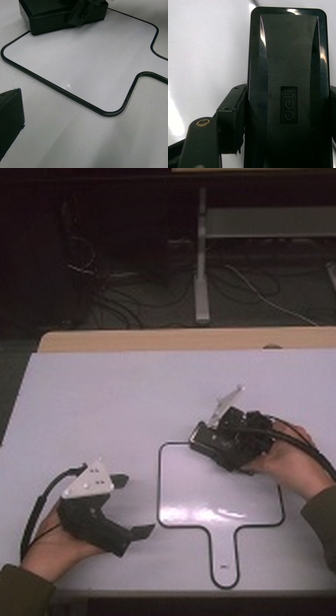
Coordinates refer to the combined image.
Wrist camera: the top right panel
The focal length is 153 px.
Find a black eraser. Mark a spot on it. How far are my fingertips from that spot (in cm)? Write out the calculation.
Where the fingertips would meet: at (281, 92), depth ~ 11.2 cm
Black eraser: at (288, 87), depth ~ 7.7 cm
Forward = object depth - fingertip depth = 7.7 - 11.2 = -3.5 cm
Right of the fingertips ~ 0.1 cm
Down from the fingertips ~ -0.5 cm
Total distance = sqrt(forward**2 + right**2 + down**2) = sqrt((-3.5)**2 + 0.1**2 + (-0.5)**2) = 3.5 cm
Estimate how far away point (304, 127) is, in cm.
7.4
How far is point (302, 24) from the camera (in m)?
0.082
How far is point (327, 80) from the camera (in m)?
0.079
